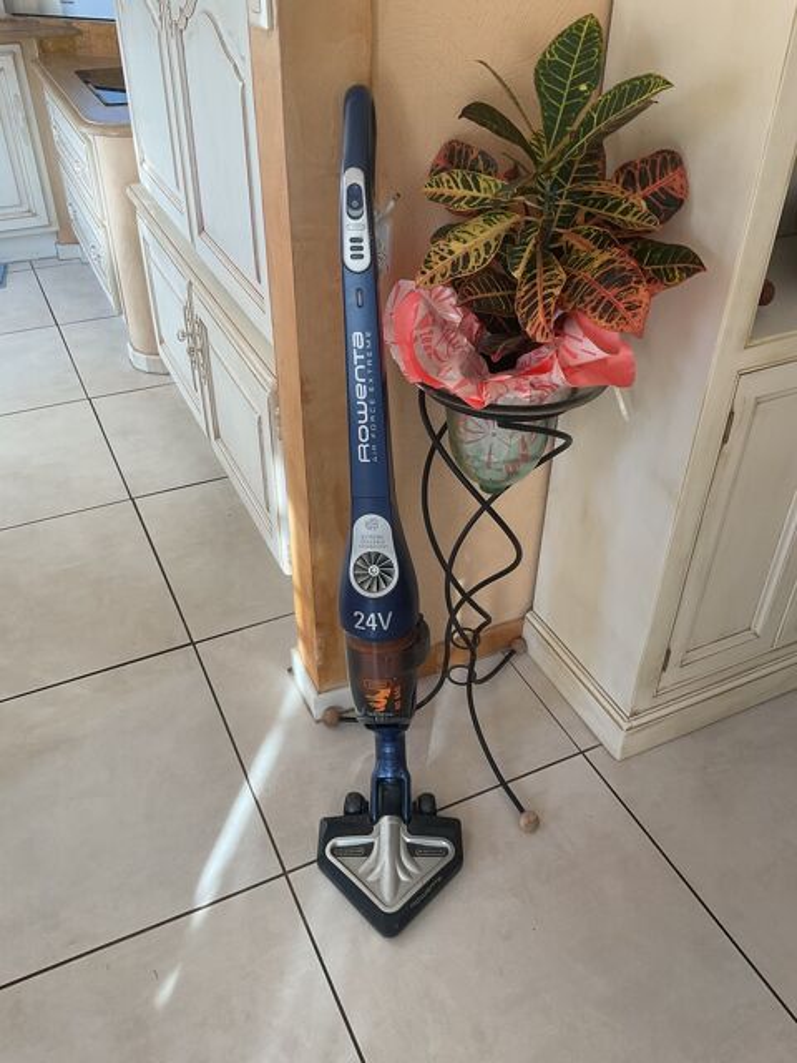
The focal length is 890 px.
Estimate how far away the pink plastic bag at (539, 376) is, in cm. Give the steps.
Endpoints: (383, 332), (633, 383)
Real size ≈ 35.9 cm
Apparent size = √((633 - 383)² + (383 - 332)²) = 255 px
Depth = focal length × real size / apparent size = 890 × 35.9 / 255 = 125.3 cm
